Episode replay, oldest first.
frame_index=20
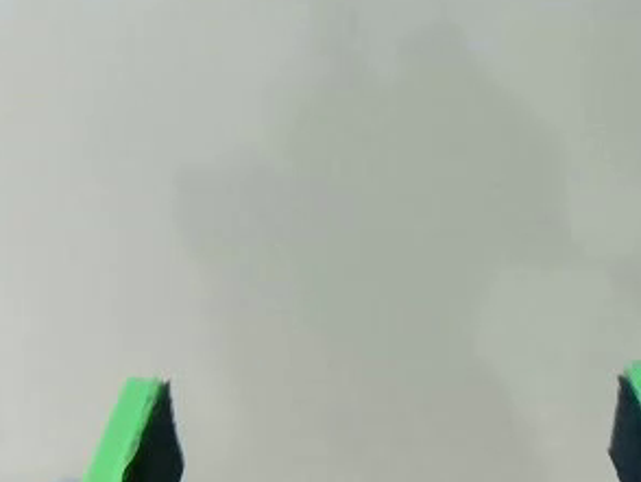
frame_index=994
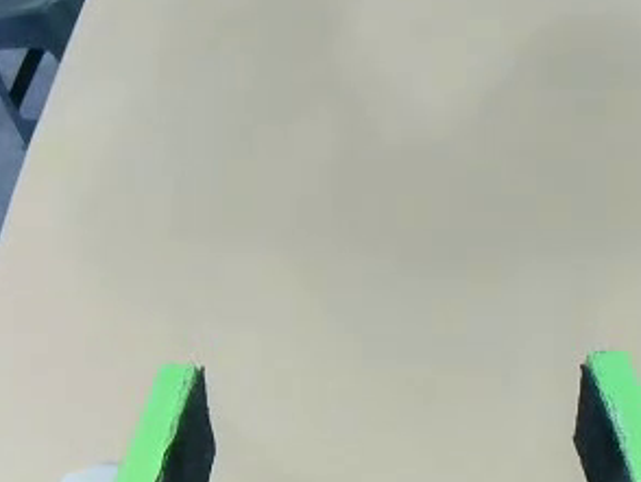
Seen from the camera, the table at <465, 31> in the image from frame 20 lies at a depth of 0.33 m.
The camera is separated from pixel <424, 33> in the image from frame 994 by 0.49 m.
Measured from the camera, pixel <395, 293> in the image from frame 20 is 0.33 m away.
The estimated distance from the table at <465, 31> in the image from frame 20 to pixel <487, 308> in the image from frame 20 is 0.12 m.
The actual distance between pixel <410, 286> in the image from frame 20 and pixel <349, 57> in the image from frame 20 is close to 0.10 m.
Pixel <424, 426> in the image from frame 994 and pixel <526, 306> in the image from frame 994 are 0.08 m apart.
